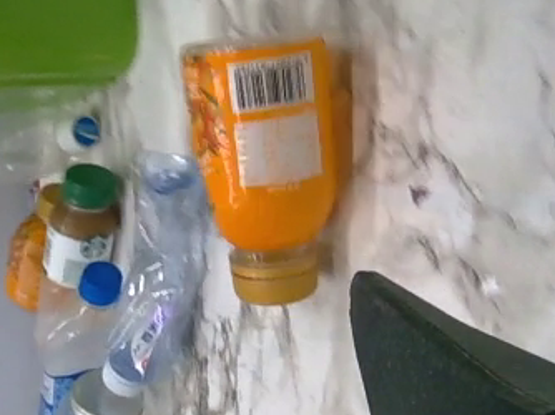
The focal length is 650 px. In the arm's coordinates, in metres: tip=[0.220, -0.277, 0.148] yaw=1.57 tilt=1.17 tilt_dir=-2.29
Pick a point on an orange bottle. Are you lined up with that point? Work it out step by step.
Orange bottle: pixel (258, 95)
Spot straight below the gripper: (540, 211)
Error right in the image ≈ -0.085 m
Error up in the image ≈ 0.036 m
Image right, in the arm's axes = (cos(yaw), sin(yaw)) = (cos(1.57), sin(1.57)) = (0.001, 1.000)
Image up, in the arm's axes = (-sin(yaw), cos(yaw)) = (-1.000, 0.001)
Move = error right · image right + error up · image up = -0.085 · (0.001, 1.000) + 0.036 · (-1.000, 0.001) = (-0.036, -0.085) m
Goal = tip + move = (0.220, -0.277) + (-0.036, -0.085) = (0.184, -0.362) m
Length of the move = √((-0.036)² + (-0.085)²) = 0.092 m
Lined up (within 0.02 m)? 0.092 ≥ 0.02, so no
